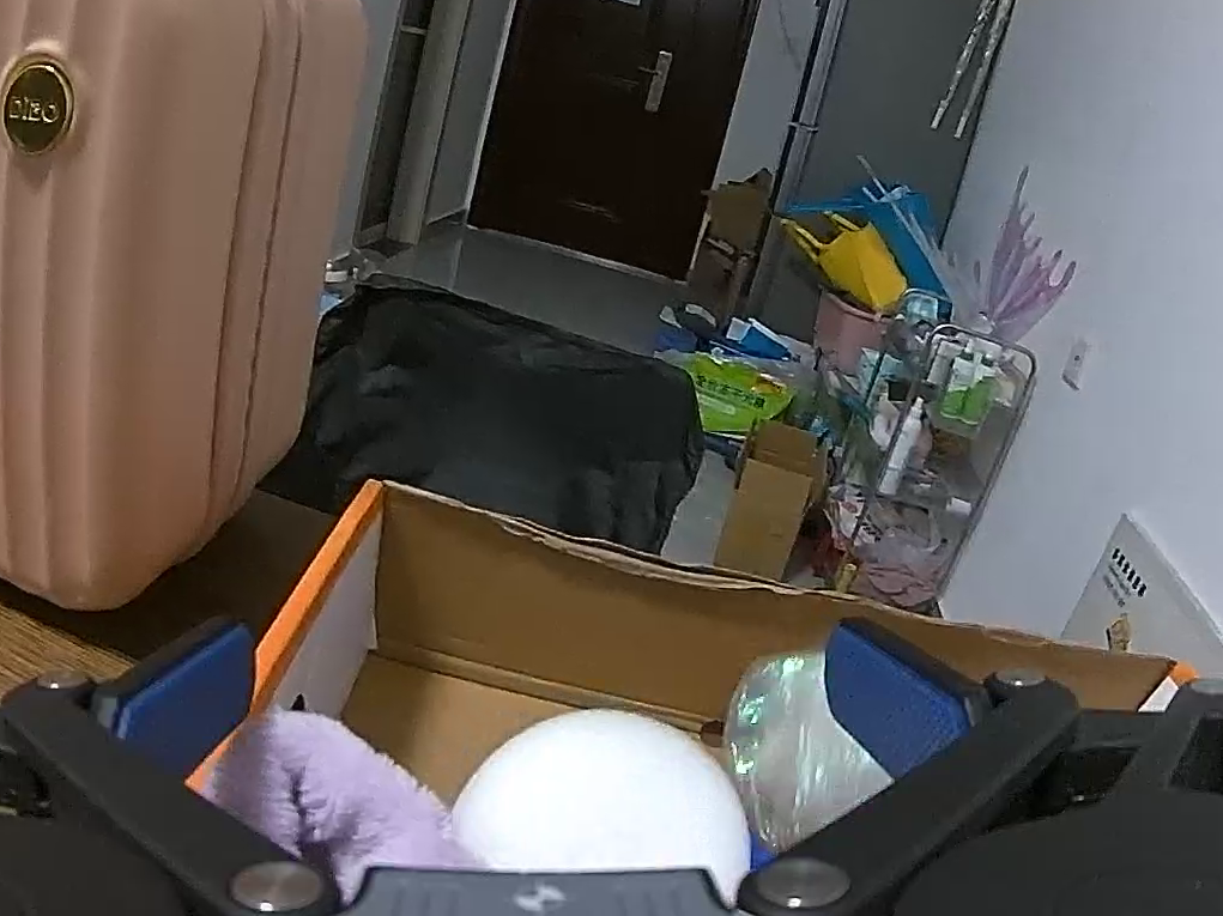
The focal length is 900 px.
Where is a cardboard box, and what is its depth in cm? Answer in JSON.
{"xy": [783, 462], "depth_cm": 192.5}
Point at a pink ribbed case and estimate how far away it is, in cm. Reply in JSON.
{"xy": [52, 359], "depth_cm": 23.2}
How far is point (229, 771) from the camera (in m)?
0.137
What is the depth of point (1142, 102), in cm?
136.9
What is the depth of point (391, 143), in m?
3.581
